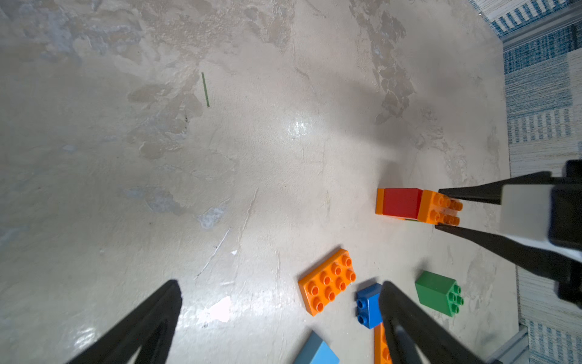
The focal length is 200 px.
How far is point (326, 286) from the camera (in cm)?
20.0
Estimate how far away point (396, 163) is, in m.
0.285
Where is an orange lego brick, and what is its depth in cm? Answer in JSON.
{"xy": [330, 278], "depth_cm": 19.7}
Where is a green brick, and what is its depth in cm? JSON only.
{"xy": [437, 288], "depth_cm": 26.7}
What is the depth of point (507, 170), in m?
0.519
